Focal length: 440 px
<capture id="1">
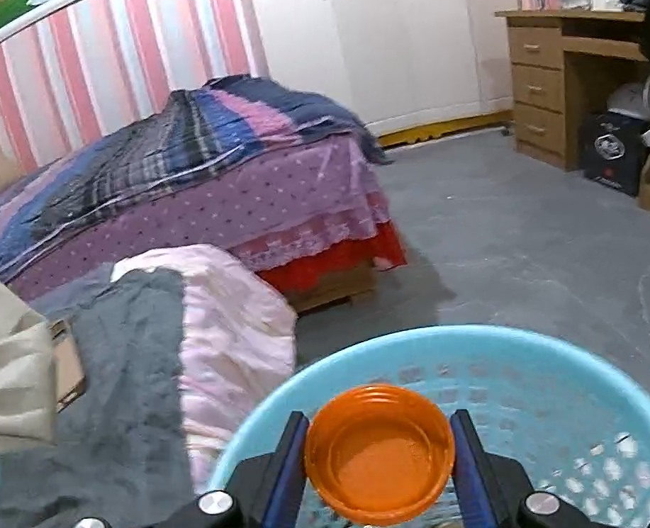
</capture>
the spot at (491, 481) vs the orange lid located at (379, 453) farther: the orange lid located at (379, 453)
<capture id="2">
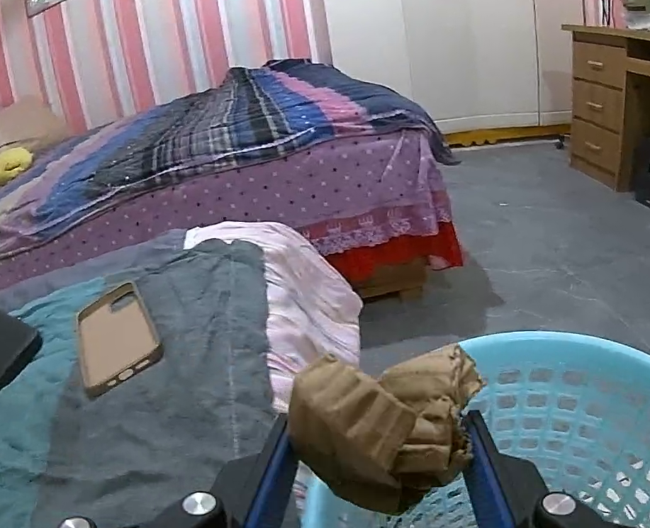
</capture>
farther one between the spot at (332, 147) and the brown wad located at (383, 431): the spot at (332, 147)
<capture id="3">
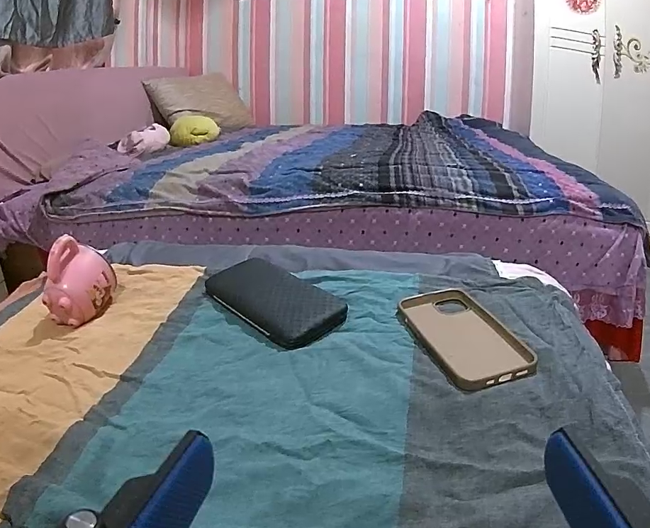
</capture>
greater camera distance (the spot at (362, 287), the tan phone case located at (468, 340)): the spot at (362, 287)
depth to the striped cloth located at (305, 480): 0.239 m
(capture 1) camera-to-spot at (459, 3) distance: 2.098 m
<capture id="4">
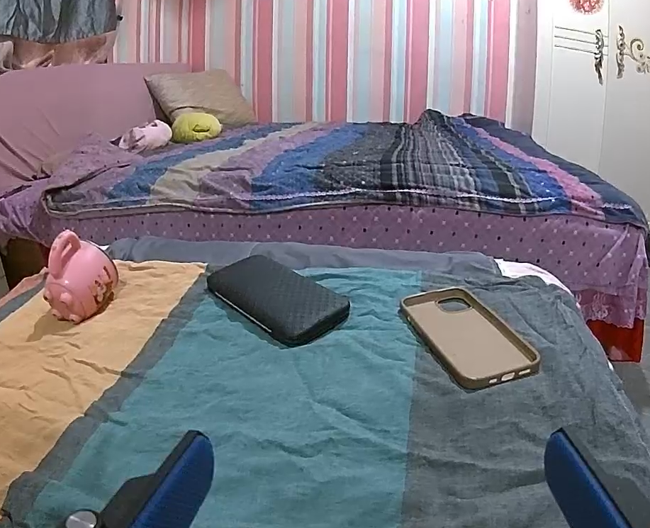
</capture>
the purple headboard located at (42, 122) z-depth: 1.594 m
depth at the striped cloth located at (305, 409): 0.297 m
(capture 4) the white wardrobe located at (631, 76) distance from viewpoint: 1.751 m
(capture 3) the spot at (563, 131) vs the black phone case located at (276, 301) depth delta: 1.541 m
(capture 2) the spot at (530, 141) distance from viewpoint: 2.327 m
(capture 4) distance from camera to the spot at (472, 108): 2.601 m
